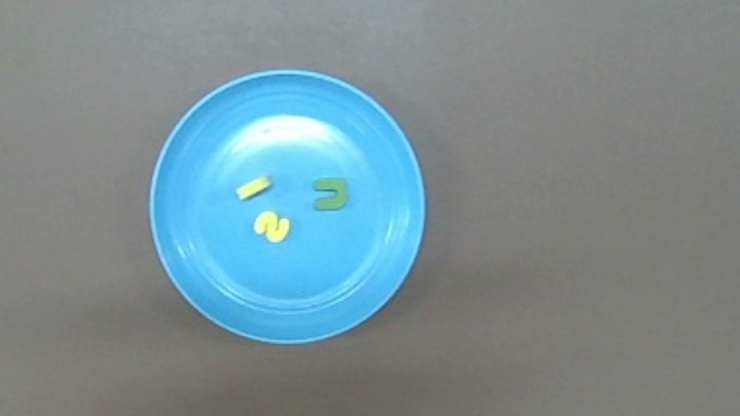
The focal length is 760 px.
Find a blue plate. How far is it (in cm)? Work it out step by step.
Pixel: (287, 190)
Opposite edges: (151, 207), (424, 207)
Span in pixels = 424 − 151 = 273 px
Actual span ≈ 19.8 cm
Depth = focal length × actual span ÷ span in pixels = 760 × 19.8 ÷ 273 = 55.1 cm
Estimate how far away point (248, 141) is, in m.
0.55
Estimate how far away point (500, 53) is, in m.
0.54
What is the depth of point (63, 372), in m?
0.60
